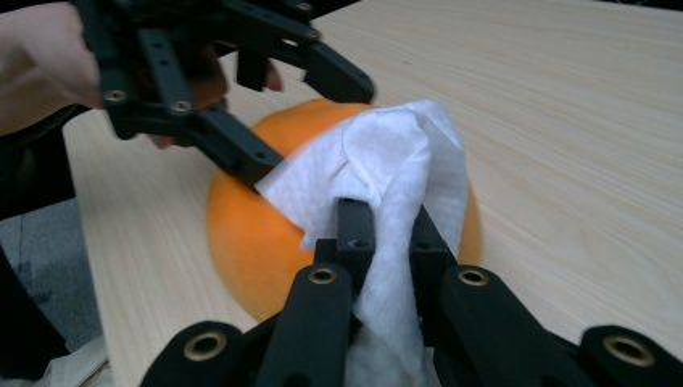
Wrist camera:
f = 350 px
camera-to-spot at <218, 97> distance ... 8 inches
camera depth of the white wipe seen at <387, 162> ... 4 inches
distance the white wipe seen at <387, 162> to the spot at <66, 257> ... 56 inches
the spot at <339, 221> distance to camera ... 3 inches
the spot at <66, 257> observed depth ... 45 inches
